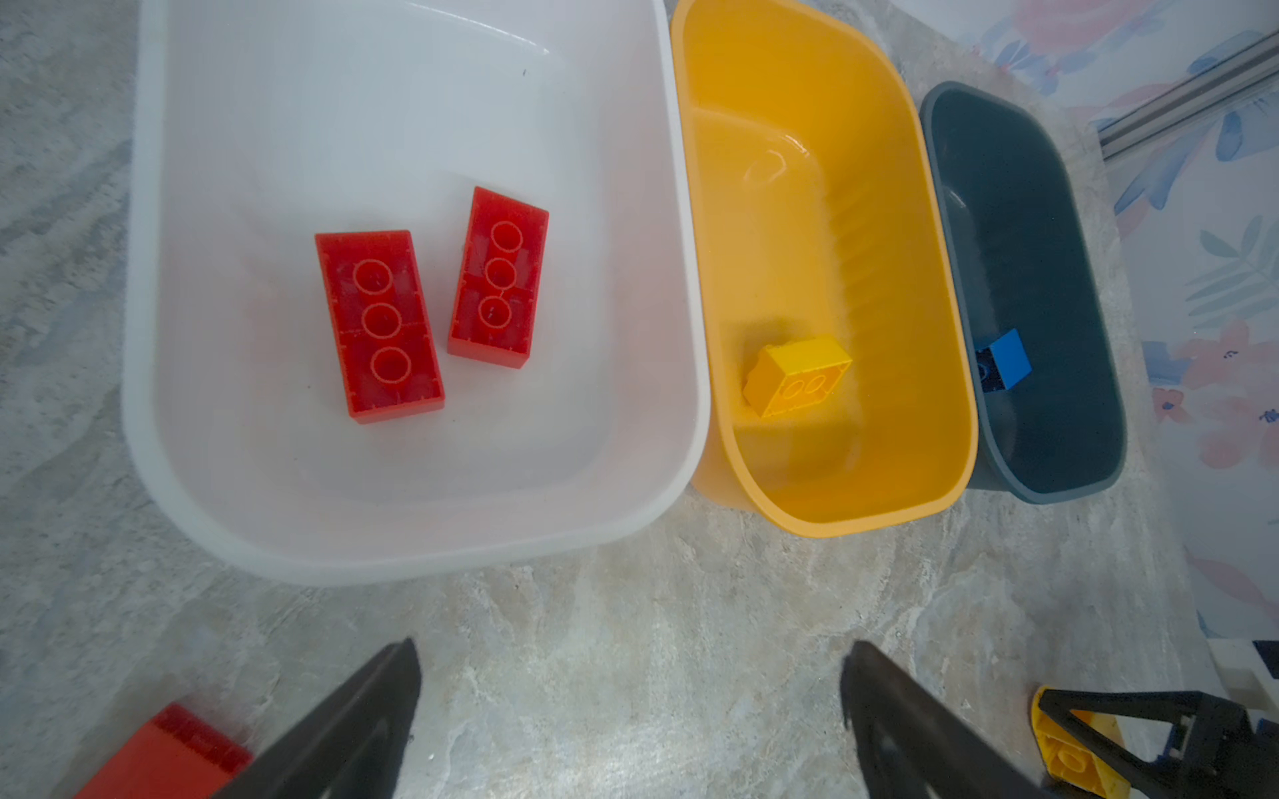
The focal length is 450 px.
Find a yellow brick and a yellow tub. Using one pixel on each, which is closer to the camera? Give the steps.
Yellow brick: at (797, 373), depth ≈ 22.6 cm
Yellow tub: at (815, 206), depth ≈ 30.0 cm
Compare the depths: 22.6 < 30.0
Closer: yellow brick
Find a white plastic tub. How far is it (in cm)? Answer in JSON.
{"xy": [326, 114], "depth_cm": 18.9}
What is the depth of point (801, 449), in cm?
26.6
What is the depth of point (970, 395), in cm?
23.6
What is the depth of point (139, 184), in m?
0.111
